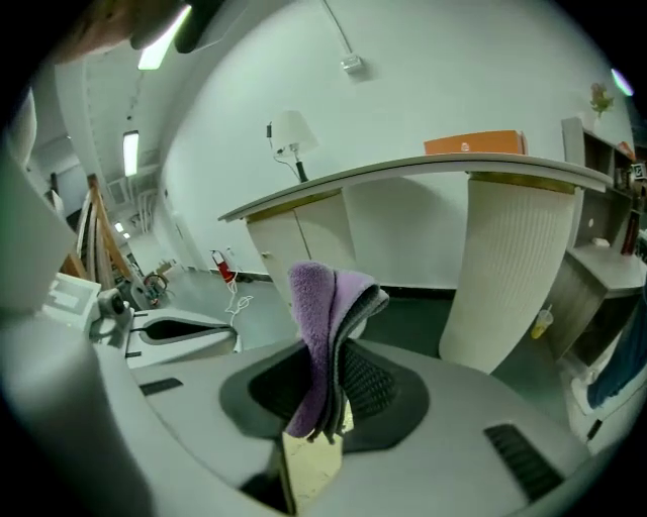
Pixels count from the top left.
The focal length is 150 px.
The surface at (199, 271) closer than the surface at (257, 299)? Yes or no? no
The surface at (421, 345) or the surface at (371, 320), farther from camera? the surface at (371, 320)
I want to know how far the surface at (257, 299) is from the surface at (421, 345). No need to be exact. about 1.3 meters
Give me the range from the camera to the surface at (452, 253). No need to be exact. about 0.7 meters
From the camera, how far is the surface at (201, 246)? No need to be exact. about 2.2 meters
